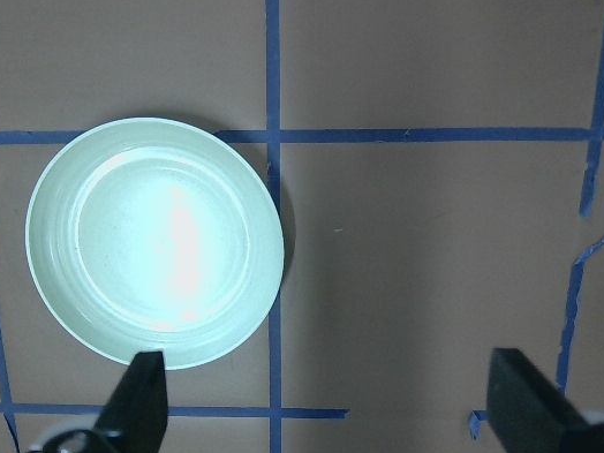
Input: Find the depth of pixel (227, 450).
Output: 47.3cm
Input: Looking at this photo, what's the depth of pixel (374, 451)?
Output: 47.1cm
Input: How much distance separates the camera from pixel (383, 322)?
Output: 44.1cm
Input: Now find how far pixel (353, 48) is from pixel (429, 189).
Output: 11.9cm
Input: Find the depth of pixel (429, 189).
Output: 41.4cm
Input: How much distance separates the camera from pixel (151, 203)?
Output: 41.4cm
